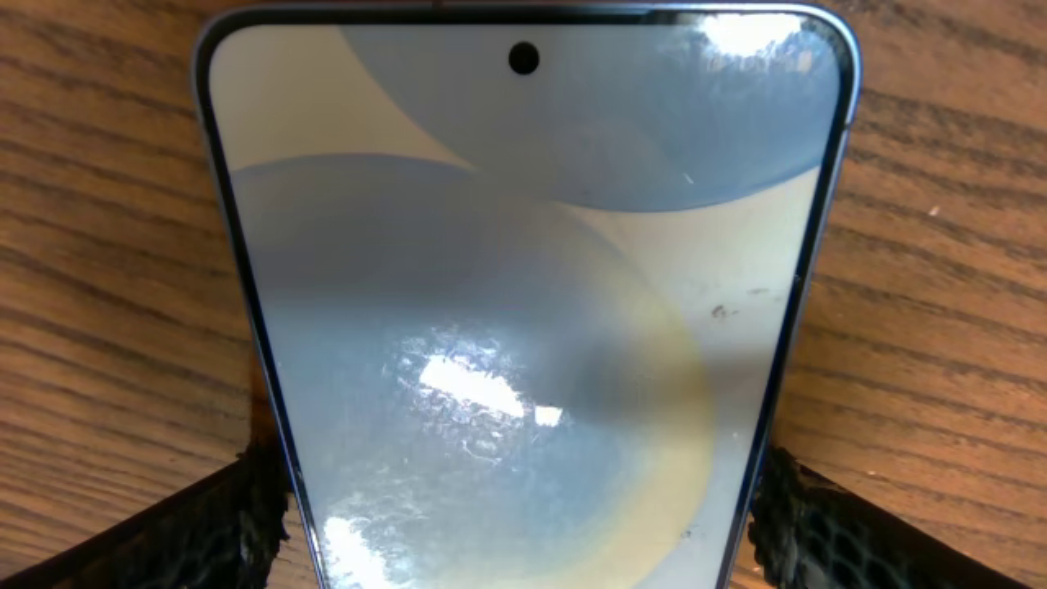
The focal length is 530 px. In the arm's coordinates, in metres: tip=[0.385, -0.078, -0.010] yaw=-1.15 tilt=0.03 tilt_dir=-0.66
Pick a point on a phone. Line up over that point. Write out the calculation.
Phone: at (525, 180)
Spot straight below the gripper: (519, 483)
Gap right in the image ≈ -0.001 m
Gap up in the image ≈ 0.055 m
Image right, in the arm's axes = (cos(yaw), sin(yaw)) = (cos(-1.15), sin(-1.15)) = (0.408, -0.913)
Image up, in the arm's axes = (-sin(yaw), cos(yaw)) = (0.913, 0.408)
Move = gap right × image right + gap up × image up = -0.001 × (0.408, -0.913) + 0.055 × (0.913, 0.408) = (0.050, 0.023) m
New position = tip + move = (0.385, -0.078) + (0.050, 0.023) = (0.435, -0.055) m
Distance to move = √(0.050² + 0.023²) = 0.055 m
Lined up before moving (within 0.02 m)? 0.055 ≥ 0.02, so no
